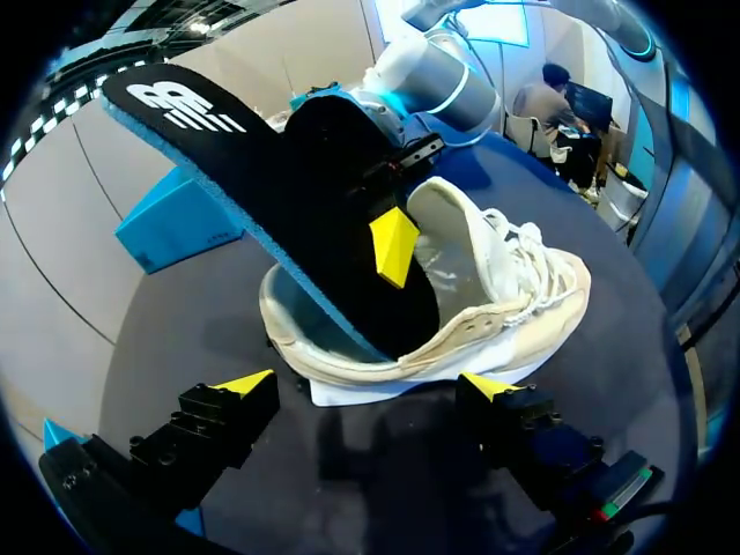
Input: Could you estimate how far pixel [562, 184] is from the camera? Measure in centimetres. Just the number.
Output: 34.7
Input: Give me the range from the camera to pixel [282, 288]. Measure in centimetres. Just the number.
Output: 13.5
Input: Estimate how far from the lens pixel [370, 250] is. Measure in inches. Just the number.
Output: 5.0
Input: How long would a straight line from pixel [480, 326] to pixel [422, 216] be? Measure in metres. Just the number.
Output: 0.074
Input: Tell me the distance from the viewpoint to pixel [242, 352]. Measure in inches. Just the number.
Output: 9.5
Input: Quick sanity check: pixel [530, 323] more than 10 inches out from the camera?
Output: nope
